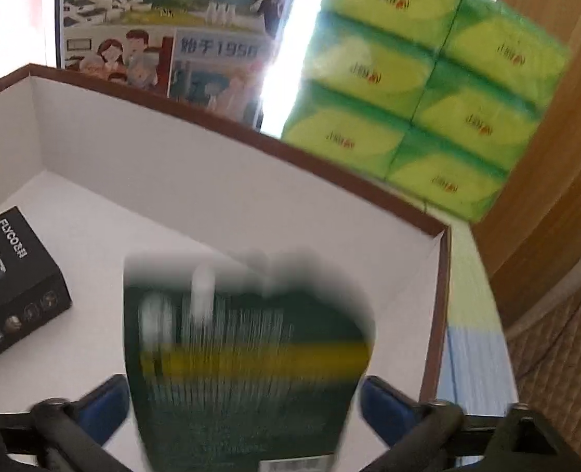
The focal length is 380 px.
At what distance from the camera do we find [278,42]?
1.131 ft

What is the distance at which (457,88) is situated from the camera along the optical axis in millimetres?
348

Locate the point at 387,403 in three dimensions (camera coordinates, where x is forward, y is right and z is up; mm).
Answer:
(103, 29, -47)

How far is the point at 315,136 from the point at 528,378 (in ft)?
2.129

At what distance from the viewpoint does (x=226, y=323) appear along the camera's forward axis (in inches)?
4.25

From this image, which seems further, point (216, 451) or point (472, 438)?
point (216, 451)

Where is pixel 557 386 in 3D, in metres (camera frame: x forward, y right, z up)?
(0.581, 0.529, -0.262)

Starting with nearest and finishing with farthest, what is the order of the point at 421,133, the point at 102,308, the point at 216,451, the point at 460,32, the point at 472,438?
the point at 472,438
the point at 216,451
the point at 102,308
the point at 460,32
the point at 421,133

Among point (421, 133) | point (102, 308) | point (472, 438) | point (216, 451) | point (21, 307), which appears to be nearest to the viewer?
point (472, 438)

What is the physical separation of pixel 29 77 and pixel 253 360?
0.935 feet

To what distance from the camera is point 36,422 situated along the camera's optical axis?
0.066 m

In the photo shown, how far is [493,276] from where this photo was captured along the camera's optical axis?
2.352 ft

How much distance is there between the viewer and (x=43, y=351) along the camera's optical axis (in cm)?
20.2

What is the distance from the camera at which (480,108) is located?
1.156 feet

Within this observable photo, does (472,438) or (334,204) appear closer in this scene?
(472,438)

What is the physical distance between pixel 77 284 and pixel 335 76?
1.008 feet

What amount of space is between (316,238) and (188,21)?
231 millimetres

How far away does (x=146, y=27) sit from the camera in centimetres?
30.2

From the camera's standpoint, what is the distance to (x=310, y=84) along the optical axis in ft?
1.261

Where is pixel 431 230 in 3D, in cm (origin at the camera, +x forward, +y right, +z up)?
(21.9, 8.3, 0.5)

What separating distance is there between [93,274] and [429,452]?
0.830 feet

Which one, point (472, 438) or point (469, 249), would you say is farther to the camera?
point (469, 249)

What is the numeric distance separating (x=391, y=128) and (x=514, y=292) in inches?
22.17
